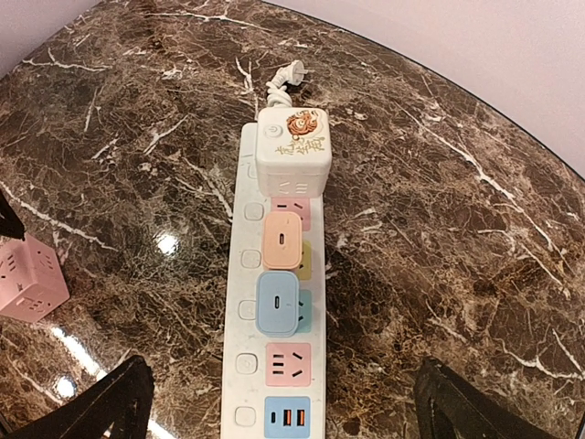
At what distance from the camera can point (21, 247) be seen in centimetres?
21.5

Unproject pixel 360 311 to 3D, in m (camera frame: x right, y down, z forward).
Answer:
(0.068, 0.081, 0.265)

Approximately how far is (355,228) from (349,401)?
0.529ft

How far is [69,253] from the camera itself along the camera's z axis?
27.7cm

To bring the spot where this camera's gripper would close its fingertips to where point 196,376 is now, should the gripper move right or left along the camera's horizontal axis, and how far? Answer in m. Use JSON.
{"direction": "left", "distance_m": 0.075}

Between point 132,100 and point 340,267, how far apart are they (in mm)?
337

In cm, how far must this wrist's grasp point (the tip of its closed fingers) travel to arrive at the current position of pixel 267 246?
12.4

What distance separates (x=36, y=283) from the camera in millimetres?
207

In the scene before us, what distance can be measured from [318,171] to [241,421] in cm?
19.6

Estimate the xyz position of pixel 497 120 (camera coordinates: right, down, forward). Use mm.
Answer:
(318, -149, 376)

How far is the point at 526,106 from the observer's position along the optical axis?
365 millimetres

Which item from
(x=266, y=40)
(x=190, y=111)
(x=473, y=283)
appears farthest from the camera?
(x=266, y=40)

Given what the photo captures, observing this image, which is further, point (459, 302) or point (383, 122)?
point (383, 122)

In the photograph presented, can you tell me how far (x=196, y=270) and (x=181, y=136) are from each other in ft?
0.52

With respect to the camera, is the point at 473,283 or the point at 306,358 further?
the point at 473,283

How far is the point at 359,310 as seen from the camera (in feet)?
0.87

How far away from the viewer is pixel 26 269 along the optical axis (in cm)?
20.8

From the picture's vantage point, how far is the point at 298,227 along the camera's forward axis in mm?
218

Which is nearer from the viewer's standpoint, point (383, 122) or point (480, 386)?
point (480, 386)

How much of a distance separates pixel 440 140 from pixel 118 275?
0.39 meters

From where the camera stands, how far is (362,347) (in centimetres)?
25.2

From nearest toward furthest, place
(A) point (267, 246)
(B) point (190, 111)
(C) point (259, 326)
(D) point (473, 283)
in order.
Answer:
(C) point (259, 326)
(A) point (267, 246)
(D) point (473, 283)
(B) point (190, 111)

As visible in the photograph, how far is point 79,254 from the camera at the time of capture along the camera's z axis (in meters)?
0.28

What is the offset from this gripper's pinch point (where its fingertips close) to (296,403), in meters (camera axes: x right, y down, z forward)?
(0.009, 0.084, 0.112)

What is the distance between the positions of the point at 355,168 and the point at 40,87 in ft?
1.71

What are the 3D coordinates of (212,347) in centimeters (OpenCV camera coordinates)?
(-6.1, 10.9, 24.9)

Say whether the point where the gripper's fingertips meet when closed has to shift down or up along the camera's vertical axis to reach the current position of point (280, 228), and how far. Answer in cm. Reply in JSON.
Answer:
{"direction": "up", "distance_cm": 4.7}
